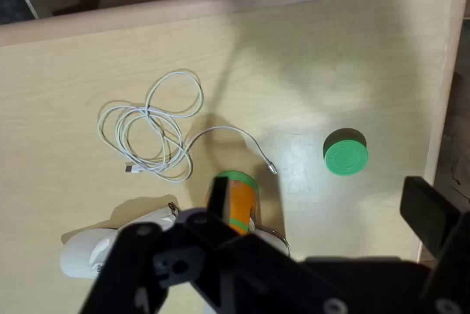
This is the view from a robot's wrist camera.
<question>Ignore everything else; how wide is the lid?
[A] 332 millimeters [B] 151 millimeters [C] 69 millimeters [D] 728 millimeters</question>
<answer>C</answer>
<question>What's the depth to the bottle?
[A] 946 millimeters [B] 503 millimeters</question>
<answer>B</answer>
